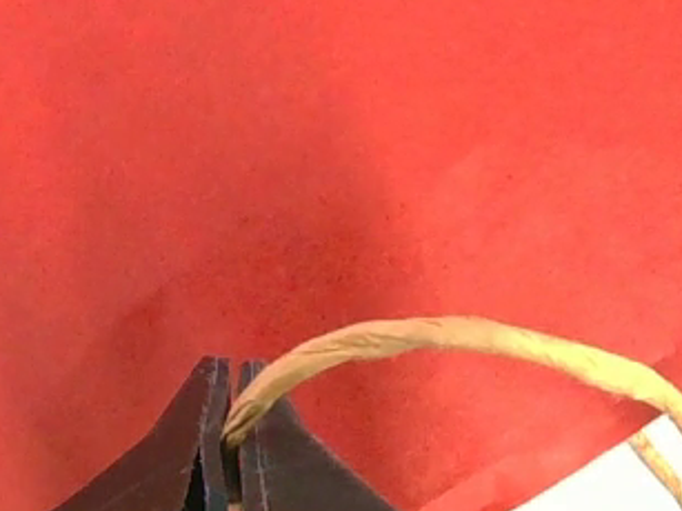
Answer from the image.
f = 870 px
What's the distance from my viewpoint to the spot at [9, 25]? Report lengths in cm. It's roughly 22.6 cm from the lens.
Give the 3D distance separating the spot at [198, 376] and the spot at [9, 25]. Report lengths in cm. Somewhere around 14.1 cm.
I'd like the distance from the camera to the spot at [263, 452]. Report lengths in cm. I'd say 10.0 cm.
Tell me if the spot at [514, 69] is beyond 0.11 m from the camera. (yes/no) Yes
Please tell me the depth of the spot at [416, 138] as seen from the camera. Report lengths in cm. Roughly 20.6 cm from the viewpoint.
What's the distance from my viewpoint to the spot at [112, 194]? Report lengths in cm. Roughly 21.3 cm from the viewpoint.
